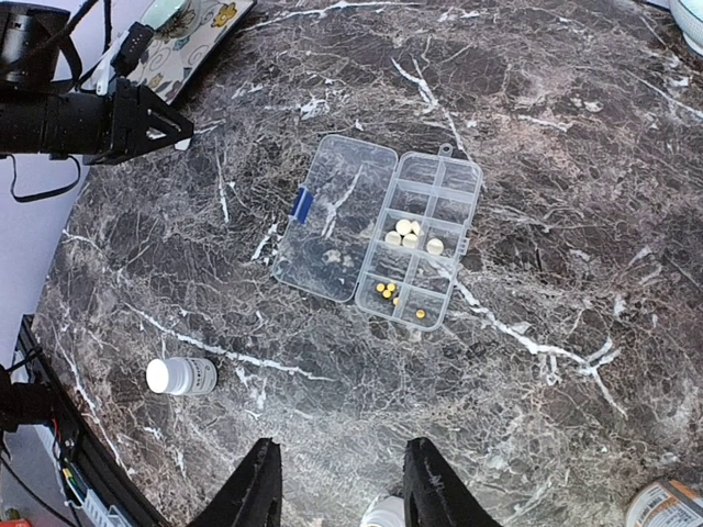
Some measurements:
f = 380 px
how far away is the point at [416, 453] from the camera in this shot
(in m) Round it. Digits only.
0.09
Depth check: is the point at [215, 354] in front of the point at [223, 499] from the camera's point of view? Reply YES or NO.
NO.
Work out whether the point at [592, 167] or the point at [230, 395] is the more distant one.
point at [230, 395]
